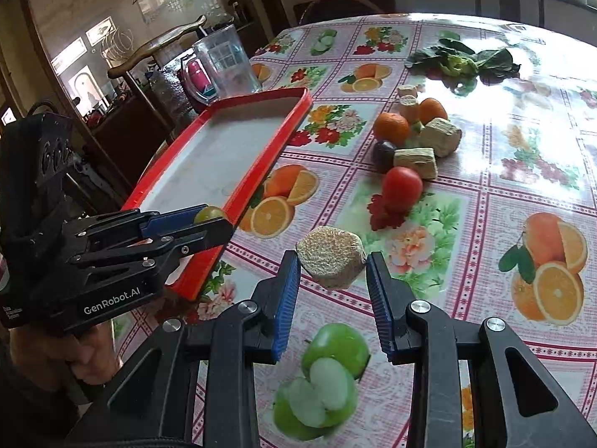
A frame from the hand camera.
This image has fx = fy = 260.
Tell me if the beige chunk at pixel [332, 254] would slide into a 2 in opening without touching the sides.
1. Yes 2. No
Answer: 1
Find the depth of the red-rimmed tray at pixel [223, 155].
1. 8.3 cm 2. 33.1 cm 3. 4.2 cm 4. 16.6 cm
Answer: 2
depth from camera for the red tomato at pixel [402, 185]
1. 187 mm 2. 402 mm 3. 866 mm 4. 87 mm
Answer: 1
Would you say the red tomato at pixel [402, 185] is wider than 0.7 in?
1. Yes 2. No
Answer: 1
